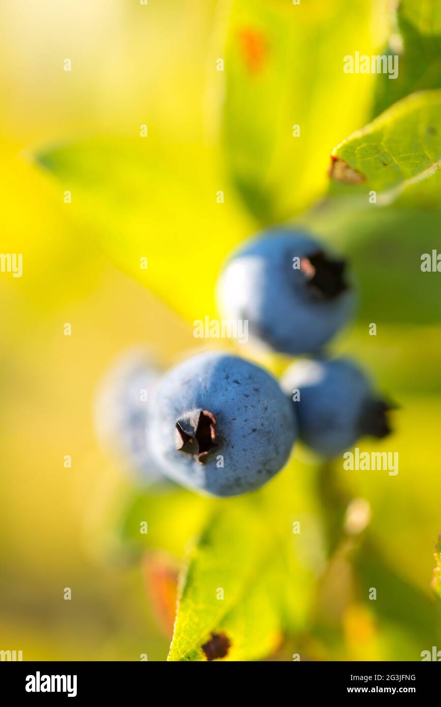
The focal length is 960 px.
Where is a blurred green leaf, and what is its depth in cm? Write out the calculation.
Pixel: (154, 212)
Edge pixels: (65, 144), (217, 267)
Size in pixels = √((217 − 65)² + (267 − 144)²) = 196 px
Real size ≈ 1.7 cm
Depth = focal length × real size ÷ size in pixels = 960 × 1.7 ÷ 196 = 8.3 cm
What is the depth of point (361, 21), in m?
0.077
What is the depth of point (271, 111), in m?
0.082
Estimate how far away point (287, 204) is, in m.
0.084
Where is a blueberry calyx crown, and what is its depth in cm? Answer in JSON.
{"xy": [196, 434], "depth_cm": 6.5}
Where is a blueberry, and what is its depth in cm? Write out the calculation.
Pixel: (221, 424)
Edge pixels: (159, 386), (283, 464)
Size in pixels = √((283 − 159)² + (464 − 386)²) = 146 px
Real size ≈ 1.0 cm
Depth = focal length × real size ÷ size in pixels = 960 × 1.0 ÷ 146 = 6.6 cm
